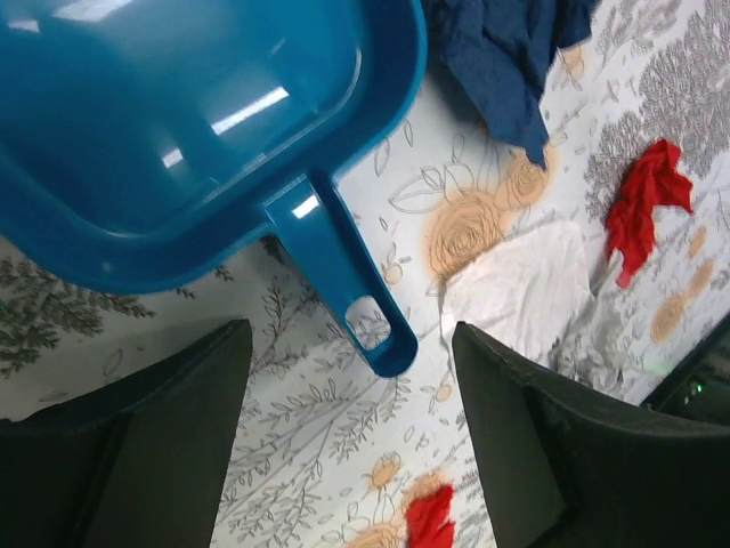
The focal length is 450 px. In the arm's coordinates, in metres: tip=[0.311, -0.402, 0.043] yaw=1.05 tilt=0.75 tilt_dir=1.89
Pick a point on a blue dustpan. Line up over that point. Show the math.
Blue dustpan: at (176, 131)
Where the gripper would land: (349, 330)
Gap right in the image ≈ -0.045 m
Gap up in the image ≈ 0.064 m
Image right, in the arm's axes = (cos(yaw), sin(yaw)) = (cos(1.05), sin(1.05)) = (0.498, 0.867)
Image up, in the arm's axes = (-sin(yaw), cos(yaw)) = (-0.867, 0.498)
Move = gap right × image right + gap up × image up = -0.045 × (0.498, 0.867) + 0.064 × (-0.867, 0.498) = (-0.078, -0.007) m
Target = tip + move = (0.311, -0.402) + (-0.078, -0.007) = (0.233, -0.409) m
Length of the move = √((-0.078)² + (-0.007)²) = 0.078 m
Lined up before the move (within 0.02 m)? 0.078 ≥ 0.02, so no
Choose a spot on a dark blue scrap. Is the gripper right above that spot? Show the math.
Dark blue scrap: at (497, 45)
Where the gripper would land: (349, 330)
Gap right in the image ≈ 0.068 m
Gap up in the image ≈ 0.093 m
Image right, in the arm's axes = (cos(yaw), sin(yaw)) = (cos(1.05), sin(1.05)) = (0.498, 0.867)
Image up, in the arm's axes = (-sin(yaw), cos(yaw)) = (-0.867, 0.498)
Move = gap right × image right + gap up × image up = 0.068 × (0.498, 0.867) + 0.093 × (-0.867, 0.498) = (-0.047, 0.105) m
Target = tip + move = (0.311, -0.402) + (-0.047, 0.105) = (0.264, -0.297) m
Length of the move = √((-0.047)² + 0.105²) = 0.115 m
Lined up (within 0.02 m)? 0.115 ≥ 0.02, so no
